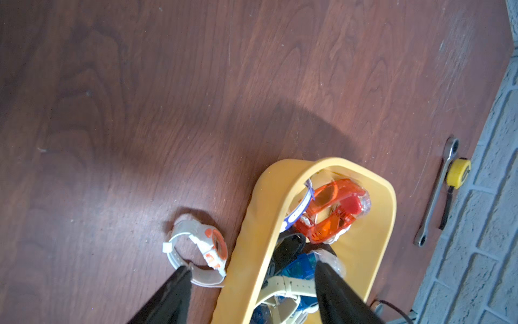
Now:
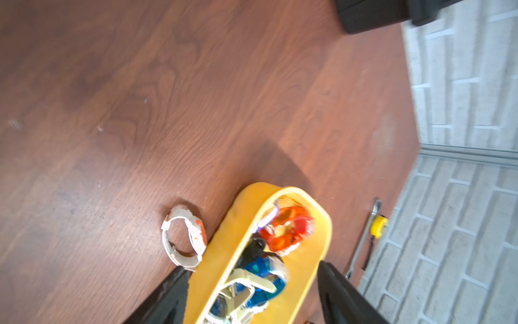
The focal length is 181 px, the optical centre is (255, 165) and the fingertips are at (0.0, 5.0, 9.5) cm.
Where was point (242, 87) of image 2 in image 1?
[222, 31]
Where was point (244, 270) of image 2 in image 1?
[283, 276]
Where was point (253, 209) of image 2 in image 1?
[275, 203]
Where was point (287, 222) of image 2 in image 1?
[329, 204]
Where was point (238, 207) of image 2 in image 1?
[258, 202]
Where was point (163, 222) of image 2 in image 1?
[164, 243]
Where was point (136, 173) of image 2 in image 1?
[113, 192]
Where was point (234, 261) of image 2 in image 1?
[264, 271]
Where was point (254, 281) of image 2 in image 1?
[298, 289]
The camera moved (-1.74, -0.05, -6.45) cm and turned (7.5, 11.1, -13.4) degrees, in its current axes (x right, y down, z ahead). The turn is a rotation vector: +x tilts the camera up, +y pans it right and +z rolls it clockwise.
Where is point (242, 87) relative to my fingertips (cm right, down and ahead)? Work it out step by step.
In image 1: (222, 31)
Lens distortion: small
Without the rotation = (222, 31) rotated by (-7.5, -11.1, 13.4) degrees = (217, 53)
Shift in y = 53 - 87 = -34 px
Pixels from centre = 53 - 165 = -112 px
Depth = (focal length · move down - pixels from centre · move ahead) / shift = (181 · (-0.05) - (-112) · (-6.45)) / (-34) = (-9.05 - 722.4) / (-34) = -731.45 / (-34) = 21.5 cm
Right of the camera ≈ -1.6 cm
Down from the camera ≈ -8.7 cm
Offset = (right, down, depth) - fingertips = (-1.6, -8.7, 21.5) - (0.0, 5.0, 9.5) = (-1.6, -13.7, 12.0) cm
Between the fingers? no
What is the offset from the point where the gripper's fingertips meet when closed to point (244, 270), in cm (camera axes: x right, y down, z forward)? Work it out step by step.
In image 1: (283, 276)
Lens distortion: small
Without the rotation = (283, 276) rotated by (-7.5, -11.1, 13.4) degrees = (217, 312)
Shift in y = 312 - 270 = 42 px
Pixels from centre = 312 - 165 = 147 px
Depth = (focal length · move down - pixels from centre · move ahead) / shift = (181 · (-0.05) - 147 · (-6.45)) / 42 = (-9.05 - (-948.15)) / 42 = 939.1 / 42 = 22.4 cm
Right of the camera ≈ -1.3 cm
Down from the camera ≈ 12.1 cm
Offset = (right, down, depth) - fingertips = (-1.3, 12.1, 22.4) - (0.0, 5.0, 9.5) = (-1.3, 7.1, 12.9) cm
Between the fingers? no
